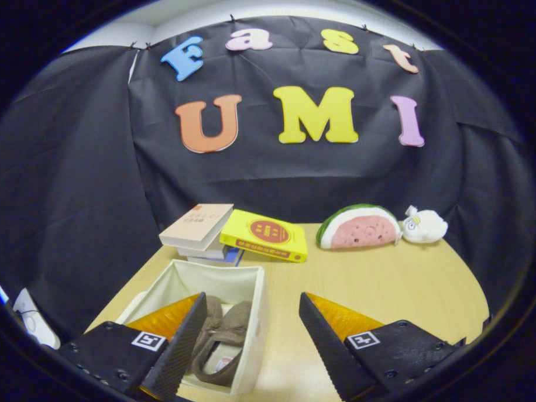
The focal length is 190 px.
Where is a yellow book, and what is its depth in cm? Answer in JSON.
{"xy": [257, 233], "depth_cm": 58.4}
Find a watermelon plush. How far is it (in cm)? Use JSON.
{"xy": [363, 226], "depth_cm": 54.2}
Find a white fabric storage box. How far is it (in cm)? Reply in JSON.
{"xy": [236, 284], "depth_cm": 32.6}
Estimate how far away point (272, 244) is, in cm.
54.3
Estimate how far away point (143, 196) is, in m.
0.915
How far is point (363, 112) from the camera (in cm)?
64.0
